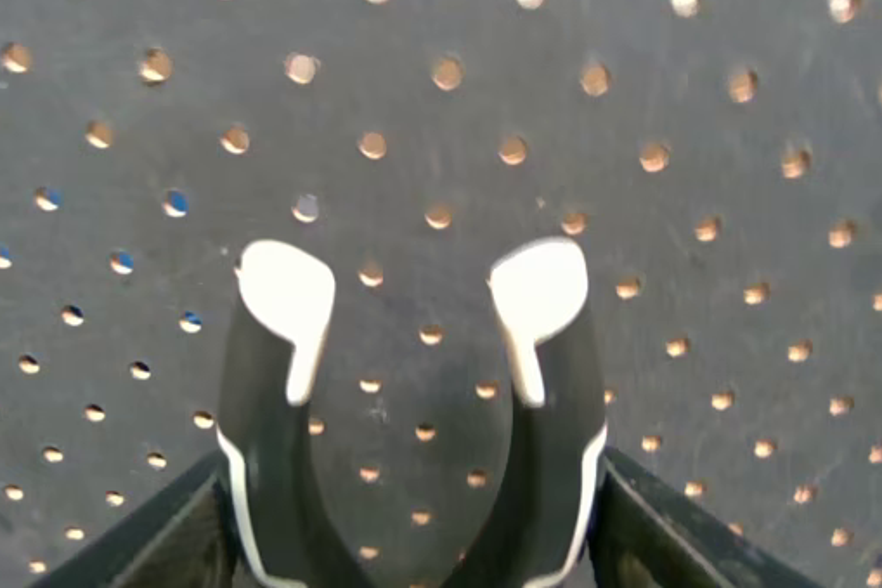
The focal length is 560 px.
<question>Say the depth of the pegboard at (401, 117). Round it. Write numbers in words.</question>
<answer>Four inches.</answer>
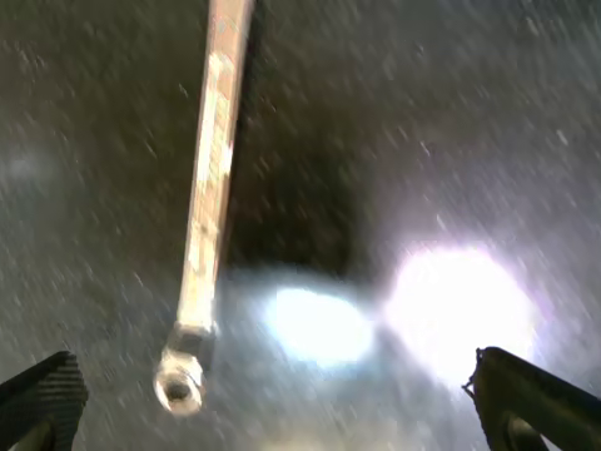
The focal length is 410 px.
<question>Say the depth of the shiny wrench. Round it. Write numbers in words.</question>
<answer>Seven inches.</answer>
